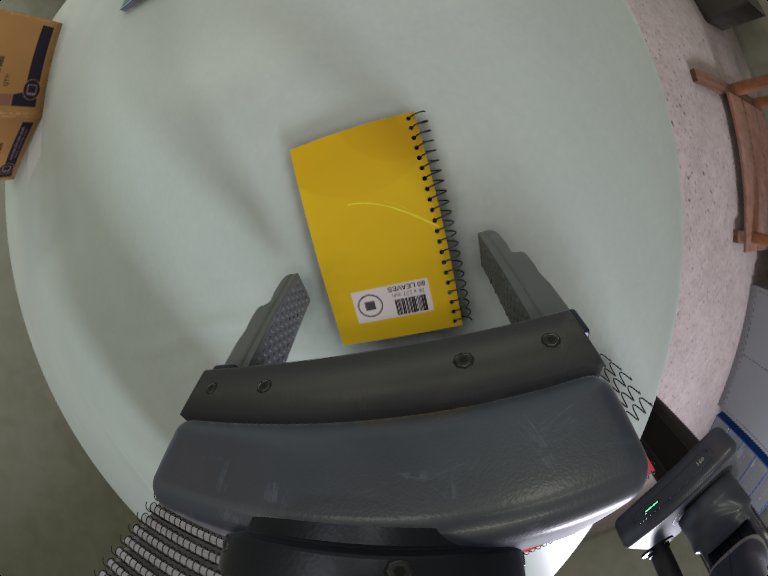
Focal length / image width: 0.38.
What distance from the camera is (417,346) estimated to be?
0.222ft

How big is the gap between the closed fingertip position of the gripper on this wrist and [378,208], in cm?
3.4

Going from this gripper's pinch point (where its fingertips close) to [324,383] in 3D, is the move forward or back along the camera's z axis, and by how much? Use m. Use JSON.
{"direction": "back", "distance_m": 0.091}

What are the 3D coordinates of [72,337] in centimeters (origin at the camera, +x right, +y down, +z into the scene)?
(-49.1, 7.8, 25.8)

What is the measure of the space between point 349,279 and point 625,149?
208 mm

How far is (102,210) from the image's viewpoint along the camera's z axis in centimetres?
19.1

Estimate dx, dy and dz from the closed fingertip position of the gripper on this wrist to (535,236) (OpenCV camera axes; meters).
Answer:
(0.090, -0.020, 0.001)

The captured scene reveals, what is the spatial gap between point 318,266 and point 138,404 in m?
0.332

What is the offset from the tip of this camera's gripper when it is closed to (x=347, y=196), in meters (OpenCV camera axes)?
(-0.023, -0.041, 0.001)

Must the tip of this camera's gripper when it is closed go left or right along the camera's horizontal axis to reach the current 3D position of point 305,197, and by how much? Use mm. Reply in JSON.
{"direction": "left", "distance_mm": 49}

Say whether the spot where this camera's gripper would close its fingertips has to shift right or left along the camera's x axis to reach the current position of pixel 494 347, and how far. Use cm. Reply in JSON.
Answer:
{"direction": "right", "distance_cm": 2.2}

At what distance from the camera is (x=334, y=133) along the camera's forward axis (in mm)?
155

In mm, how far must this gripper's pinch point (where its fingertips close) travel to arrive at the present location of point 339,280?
33

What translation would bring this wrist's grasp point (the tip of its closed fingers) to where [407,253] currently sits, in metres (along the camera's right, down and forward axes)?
(0.011, -0.009, 0.005)

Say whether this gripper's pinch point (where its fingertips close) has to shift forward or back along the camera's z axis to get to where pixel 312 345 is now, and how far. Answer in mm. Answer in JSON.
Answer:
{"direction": "forward", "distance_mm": 37}

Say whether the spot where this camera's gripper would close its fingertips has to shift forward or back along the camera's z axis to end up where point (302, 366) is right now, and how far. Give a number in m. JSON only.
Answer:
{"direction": "back", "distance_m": 0.084}

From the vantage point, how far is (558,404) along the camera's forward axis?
4.3 cm

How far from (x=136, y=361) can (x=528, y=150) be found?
1.345ft

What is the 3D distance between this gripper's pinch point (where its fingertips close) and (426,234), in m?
0.028

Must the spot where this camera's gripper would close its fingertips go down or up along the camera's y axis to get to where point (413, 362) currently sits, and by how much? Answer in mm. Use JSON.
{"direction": "down", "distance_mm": 28}
